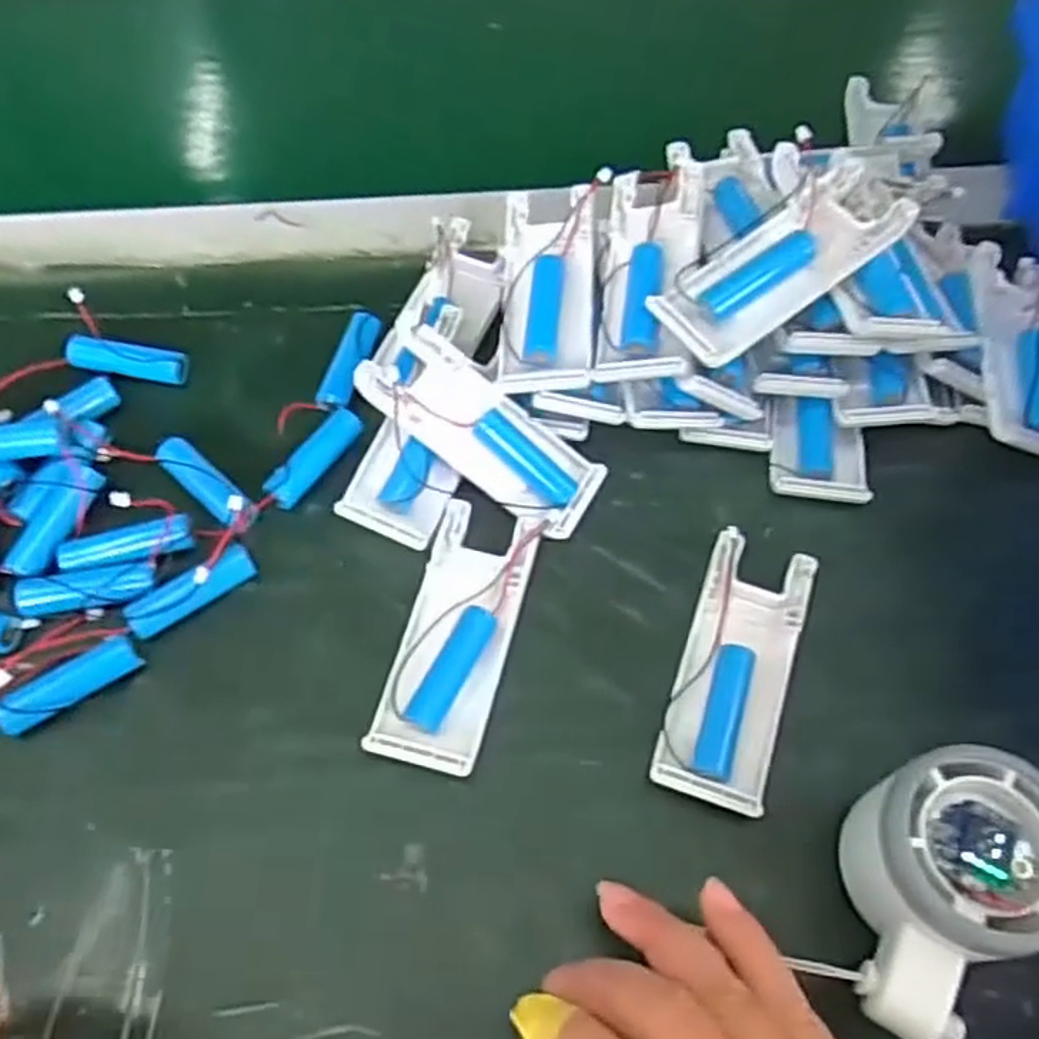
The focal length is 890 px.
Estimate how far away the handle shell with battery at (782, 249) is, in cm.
35.0
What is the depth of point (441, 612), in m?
0.333
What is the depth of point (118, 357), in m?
0.385
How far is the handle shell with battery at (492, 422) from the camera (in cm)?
36.3
